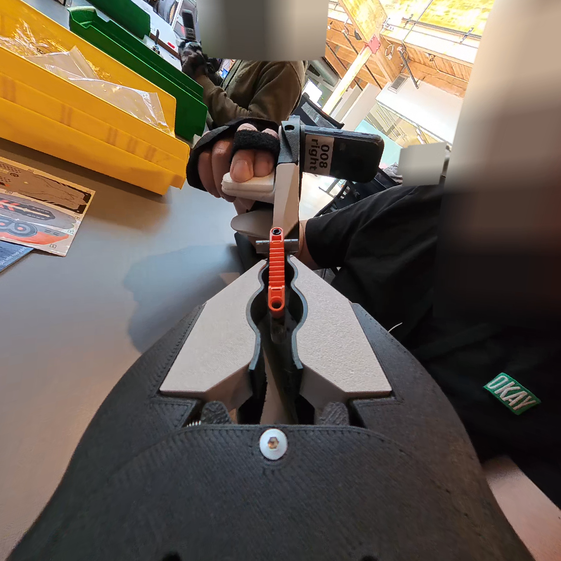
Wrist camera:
Checking the spot at pixel (411,114) against the sticker sheet at (39,218), the one with less depth is the sticker sheet at (39,218).
Looking through the camera, the thin grey axle at (261,242) is about 146 millimeters away.
Between the orange ribbed beam at (276,274) and the grey table at (76,303), the one that lies farther from the camera is the grey table.
In this image, the depth of the spot at pixel (27,377) is roughly 169 millimeters.
The camera sees the spot at pixel (144,387) at a depth of 66 millimeters.
The spot at pixel (44,435) appears at a camera distance of 156 millimeters.
Of the spot at pixel (316,205) and the spot at pixel (333,176), the more remote from the camera is the spot at pixel (316,205).
